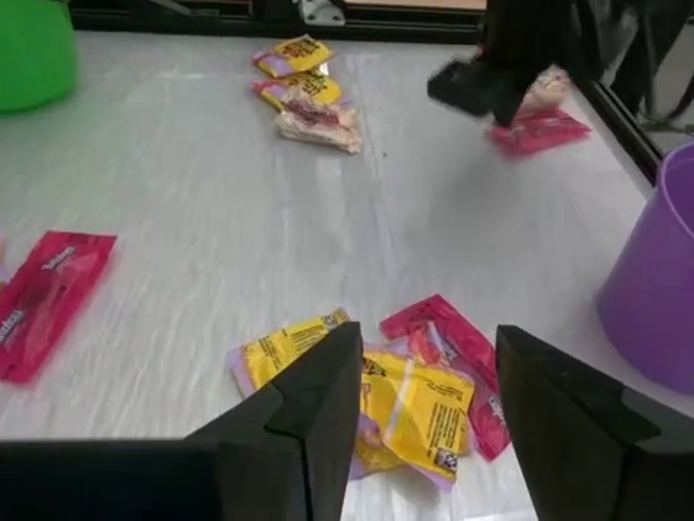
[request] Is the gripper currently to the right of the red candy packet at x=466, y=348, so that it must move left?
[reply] nope
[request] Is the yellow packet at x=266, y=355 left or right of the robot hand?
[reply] left
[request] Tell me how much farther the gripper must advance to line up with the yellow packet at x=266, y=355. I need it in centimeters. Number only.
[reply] 15
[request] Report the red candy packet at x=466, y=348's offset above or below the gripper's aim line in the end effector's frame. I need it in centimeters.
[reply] down by 11
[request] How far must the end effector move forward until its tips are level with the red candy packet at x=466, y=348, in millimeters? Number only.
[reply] 177
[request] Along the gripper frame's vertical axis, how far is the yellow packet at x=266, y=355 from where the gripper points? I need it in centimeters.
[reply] down by 10
